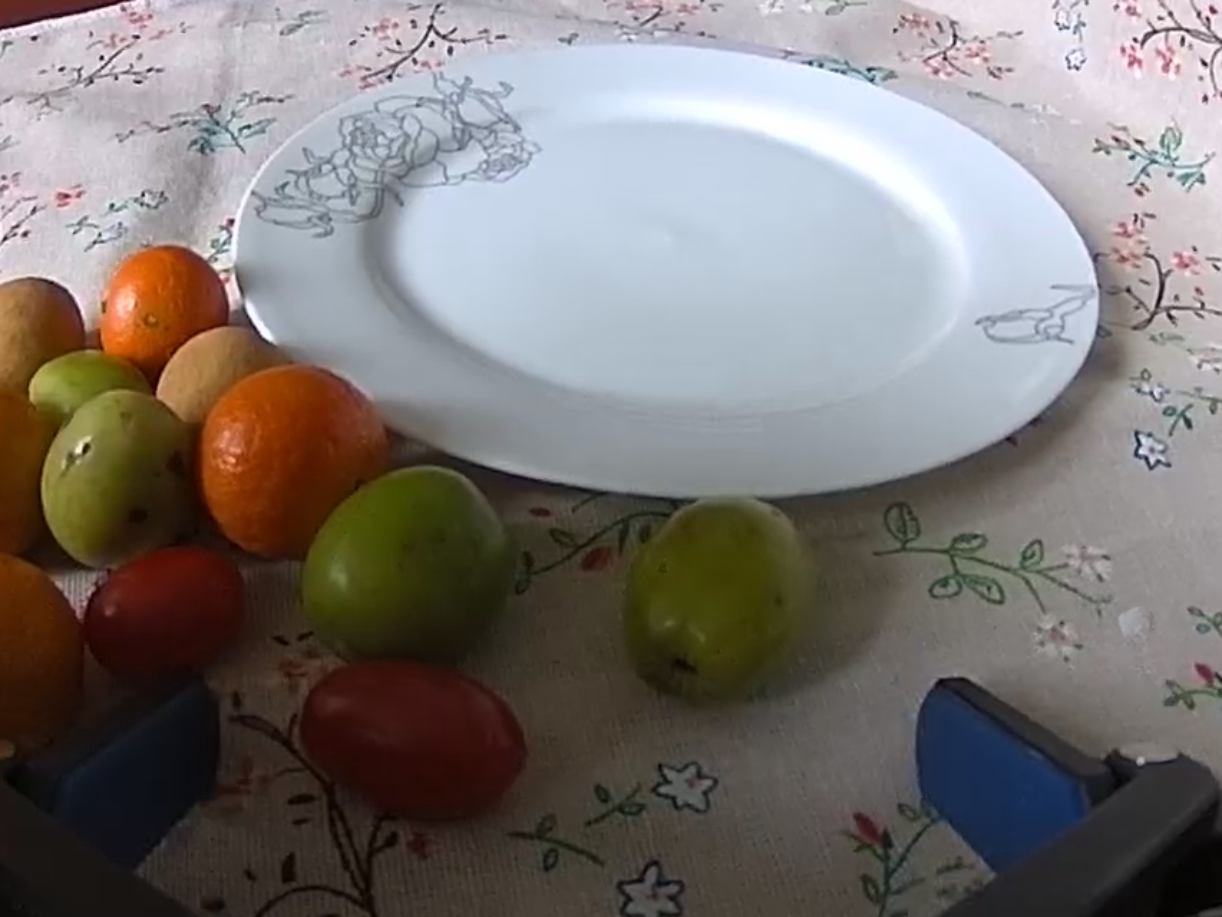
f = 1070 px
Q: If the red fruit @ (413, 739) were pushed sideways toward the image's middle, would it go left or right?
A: right
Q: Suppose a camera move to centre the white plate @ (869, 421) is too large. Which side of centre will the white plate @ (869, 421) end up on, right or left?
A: left
